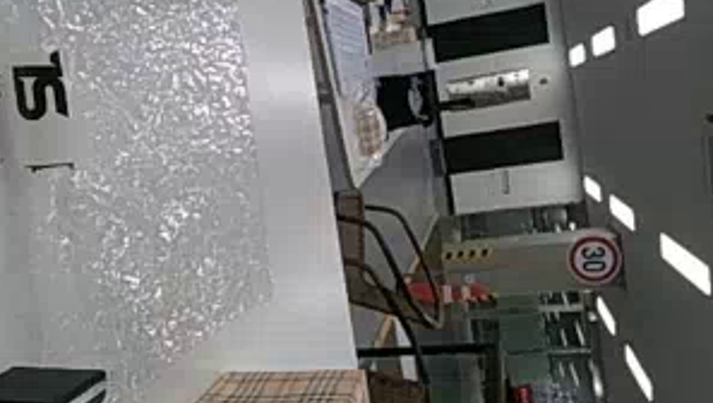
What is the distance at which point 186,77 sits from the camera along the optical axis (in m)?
0.356

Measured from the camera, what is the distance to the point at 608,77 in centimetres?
697.2

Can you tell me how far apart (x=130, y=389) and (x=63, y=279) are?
75mm

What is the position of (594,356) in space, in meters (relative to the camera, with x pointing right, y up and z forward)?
(4.658, -3.027, 10.310)

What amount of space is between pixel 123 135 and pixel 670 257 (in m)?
6.104

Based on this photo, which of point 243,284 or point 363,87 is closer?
point 243,284

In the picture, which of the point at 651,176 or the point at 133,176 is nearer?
the point at 133,176

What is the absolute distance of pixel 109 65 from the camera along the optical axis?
286mm

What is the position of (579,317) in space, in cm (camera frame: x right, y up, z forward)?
(436.8, -227.0, 1026.9)

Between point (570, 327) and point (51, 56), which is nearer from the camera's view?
point (51, 56)

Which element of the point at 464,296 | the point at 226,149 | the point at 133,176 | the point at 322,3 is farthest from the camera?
the point at 464,296

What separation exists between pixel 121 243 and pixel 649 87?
241.71 inches

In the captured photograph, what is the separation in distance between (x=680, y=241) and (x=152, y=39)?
576.5 cm

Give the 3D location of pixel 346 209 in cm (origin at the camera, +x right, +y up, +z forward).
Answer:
(-3.7, -3.1, 206.3)

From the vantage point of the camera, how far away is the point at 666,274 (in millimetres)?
5637

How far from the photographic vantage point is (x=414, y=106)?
5.288ft

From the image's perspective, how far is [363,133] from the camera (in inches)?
48.46

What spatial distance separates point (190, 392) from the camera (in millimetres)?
341

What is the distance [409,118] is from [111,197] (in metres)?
1.408

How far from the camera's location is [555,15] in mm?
9516

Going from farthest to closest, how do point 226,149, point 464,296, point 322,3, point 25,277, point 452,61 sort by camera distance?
1. point 452,61
2. point 464,296
3. point 322,3
4. point 226,149
5. point 25,277

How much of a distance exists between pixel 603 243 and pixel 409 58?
3.781 m

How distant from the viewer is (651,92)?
5278mm
